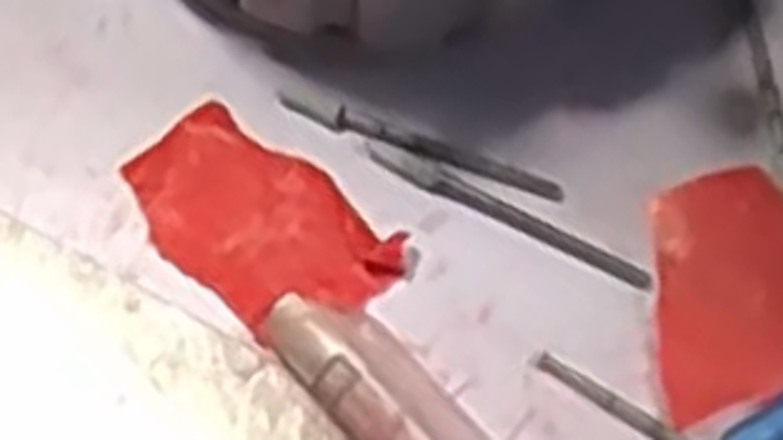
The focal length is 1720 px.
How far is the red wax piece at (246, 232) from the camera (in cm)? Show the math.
Edges: (159, 138), (363, 310)
True span ≈ 4.2 cm
Span in the image = √((363 - 159)² + (310 - 138)²) = 267 px
Distance from the camera = focal length · true span / span in the image = 1720 · 4.2 / 267 = 27.1 cm
